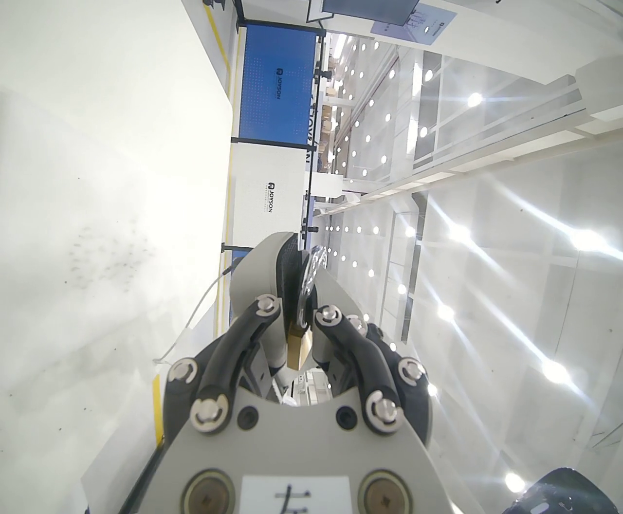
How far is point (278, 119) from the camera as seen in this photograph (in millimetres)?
2937

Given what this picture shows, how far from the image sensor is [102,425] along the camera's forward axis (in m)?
0.261

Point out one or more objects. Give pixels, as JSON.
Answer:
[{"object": "lock", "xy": [297, 348]}]

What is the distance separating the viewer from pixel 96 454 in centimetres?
25.0

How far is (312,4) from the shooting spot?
206.6cm

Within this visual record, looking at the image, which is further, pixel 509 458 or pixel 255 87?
pixel 509 458

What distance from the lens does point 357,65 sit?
810.5 cm

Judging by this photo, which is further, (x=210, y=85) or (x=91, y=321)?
(x=210, y=85)

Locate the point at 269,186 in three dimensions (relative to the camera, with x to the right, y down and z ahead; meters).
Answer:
(-0.435, -0.927, 3.067)

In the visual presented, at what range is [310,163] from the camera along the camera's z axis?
9.988 ft

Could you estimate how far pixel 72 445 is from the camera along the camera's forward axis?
21.1cm

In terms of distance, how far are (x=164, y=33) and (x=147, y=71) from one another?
7.2cm

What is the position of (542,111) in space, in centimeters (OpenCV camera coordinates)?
(470.2, -285.3, 408.1)

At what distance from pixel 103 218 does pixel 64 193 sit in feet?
0.167

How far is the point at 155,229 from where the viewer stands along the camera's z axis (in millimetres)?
332

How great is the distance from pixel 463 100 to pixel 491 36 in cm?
333.8

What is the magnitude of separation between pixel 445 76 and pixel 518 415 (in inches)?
316.22

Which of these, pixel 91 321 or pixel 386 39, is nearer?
pixel 91 321
